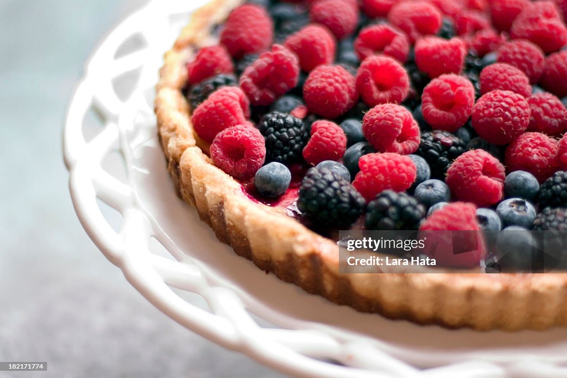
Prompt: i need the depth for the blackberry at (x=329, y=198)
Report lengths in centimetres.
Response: 28.1 centimetres

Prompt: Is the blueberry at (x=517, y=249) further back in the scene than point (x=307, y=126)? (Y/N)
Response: N

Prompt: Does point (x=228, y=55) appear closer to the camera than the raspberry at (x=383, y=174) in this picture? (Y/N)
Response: N

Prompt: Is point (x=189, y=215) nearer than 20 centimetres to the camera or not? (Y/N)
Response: N

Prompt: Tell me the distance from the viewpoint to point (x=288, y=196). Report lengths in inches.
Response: 12.2 inches

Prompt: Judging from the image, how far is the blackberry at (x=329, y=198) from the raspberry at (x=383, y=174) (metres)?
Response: 0.021 metres

